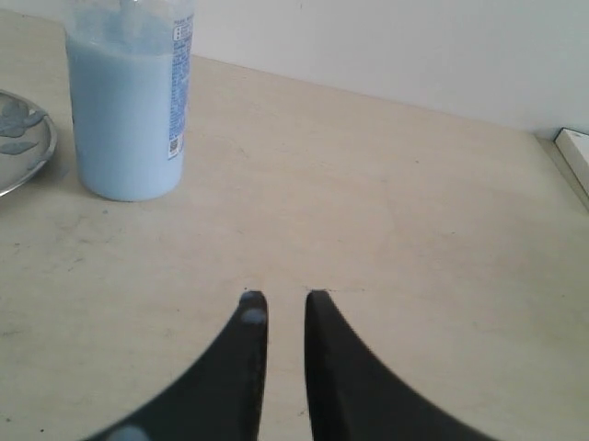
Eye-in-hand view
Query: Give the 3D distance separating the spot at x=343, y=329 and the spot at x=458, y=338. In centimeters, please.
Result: 28.1 centimeters
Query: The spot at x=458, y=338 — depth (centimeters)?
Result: 34.2 centimeters
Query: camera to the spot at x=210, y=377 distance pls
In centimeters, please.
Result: 7.7 centimeters
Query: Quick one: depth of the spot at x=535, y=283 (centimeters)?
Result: 41.2 centimeters
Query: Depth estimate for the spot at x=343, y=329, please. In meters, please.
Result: 0.096 meters
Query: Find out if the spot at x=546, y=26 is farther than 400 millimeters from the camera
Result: Yes
